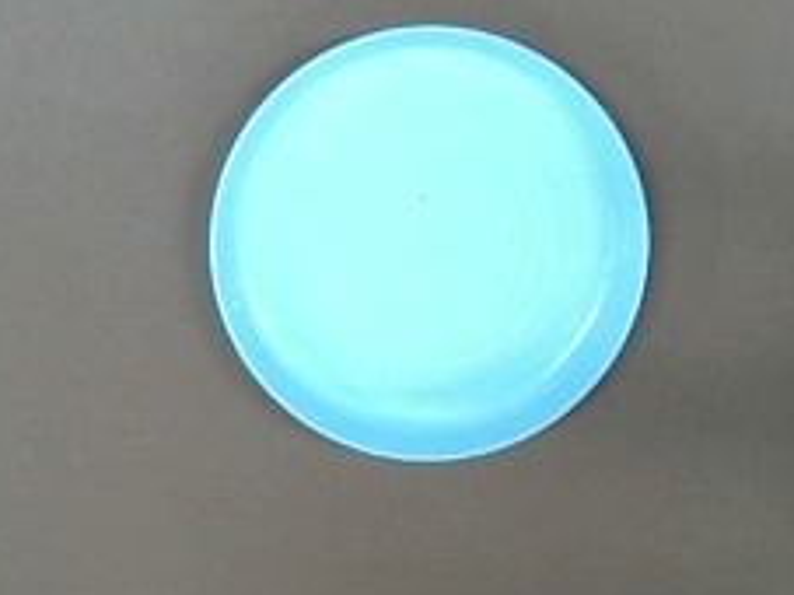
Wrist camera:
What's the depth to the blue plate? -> Approximately 23.2 inches.
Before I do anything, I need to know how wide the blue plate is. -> That'd be about 7.3 inches.
